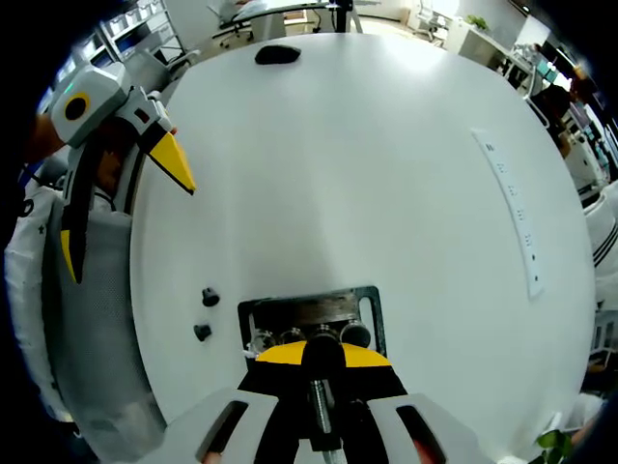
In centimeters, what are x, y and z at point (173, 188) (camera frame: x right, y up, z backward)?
(-20.1, 8.3, -22.2)

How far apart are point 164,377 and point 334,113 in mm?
425

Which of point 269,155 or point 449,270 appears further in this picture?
point 269,155

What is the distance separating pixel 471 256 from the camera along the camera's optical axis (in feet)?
0.646

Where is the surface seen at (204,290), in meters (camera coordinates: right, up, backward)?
(-0.117, -0.043, -0.183)

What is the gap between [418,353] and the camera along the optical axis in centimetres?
17.7

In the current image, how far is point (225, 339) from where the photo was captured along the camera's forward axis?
0.598 feet

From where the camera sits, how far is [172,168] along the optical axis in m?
0.105

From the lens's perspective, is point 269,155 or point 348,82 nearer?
point 269,155

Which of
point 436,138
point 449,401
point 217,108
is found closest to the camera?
point 449,401

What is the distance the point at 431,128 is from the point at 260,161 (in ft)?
0.830

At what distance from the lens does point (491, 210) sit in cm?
21.0

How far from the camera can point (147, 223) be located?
212 mm

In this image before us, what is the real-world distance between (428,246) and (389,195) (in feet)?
0.231

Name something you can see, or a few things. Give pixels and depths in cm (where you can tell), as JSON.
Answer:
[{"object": "dark rubber stopper", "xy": [323, 350]}, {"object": "white power strip", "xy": [512, 213]}, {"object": "dark green vise", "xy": [306, 311], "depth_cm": 14.6}]

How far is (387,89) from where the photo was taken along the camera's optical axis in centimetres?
25.8

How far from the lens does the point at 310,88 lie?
25.7 centimetres

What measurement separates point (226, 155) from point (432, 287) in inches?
11.55
